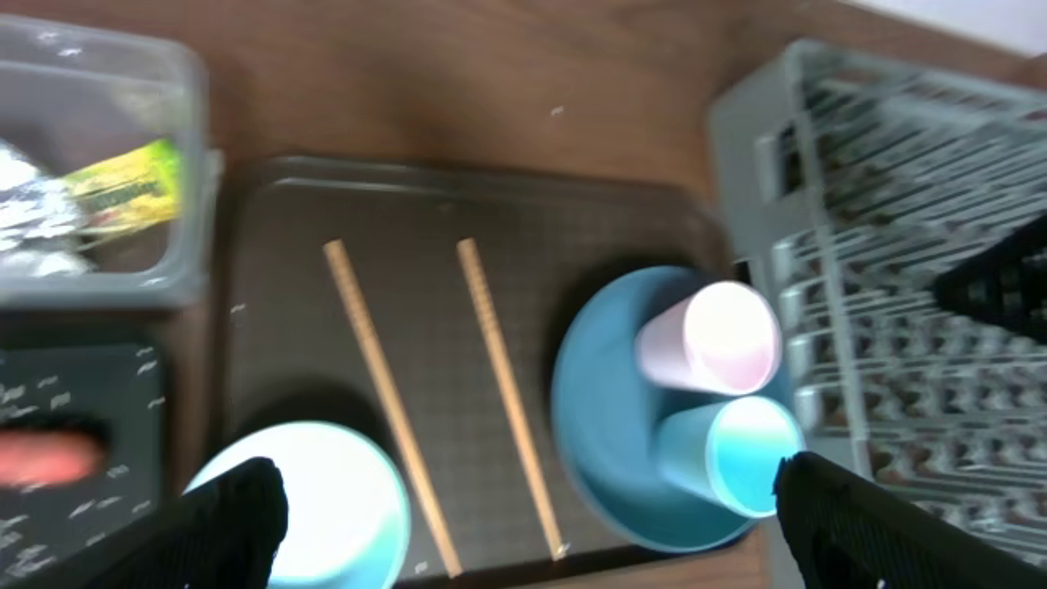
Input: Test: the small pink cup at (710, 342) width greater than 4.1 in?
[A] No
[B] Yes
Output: [A] No
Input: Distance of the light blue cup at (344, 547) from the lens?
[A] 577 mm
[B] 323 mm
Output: [B] 323 mm
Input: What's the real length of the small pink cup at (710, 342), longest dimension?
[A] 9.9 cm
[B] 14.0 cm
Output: [A] 9.9 cm
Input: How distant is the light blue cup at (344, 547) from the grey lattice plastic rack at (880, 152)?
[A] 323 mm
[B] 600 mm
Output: [B] 600 mm
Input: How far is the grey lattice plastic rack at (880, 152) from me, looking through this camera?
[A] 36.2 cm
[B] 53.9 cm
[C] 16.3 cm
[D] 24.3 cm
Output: [B] 53.9 cm
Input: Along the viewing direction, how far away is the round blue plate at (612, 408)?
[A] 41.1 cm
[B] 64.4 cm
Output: [A] 41.1 cm
